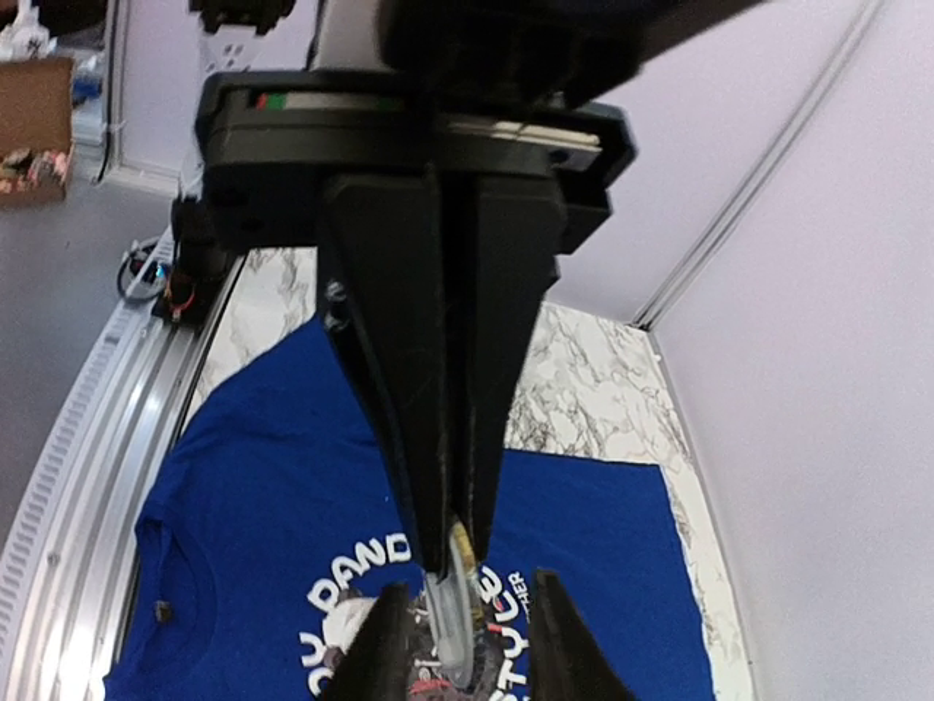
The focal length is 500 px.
my fingertips and the royal-blue panda T-shirt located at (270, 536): how far apart? Measure in centimeters. Reply in plain English. Something like 38.3 cm.
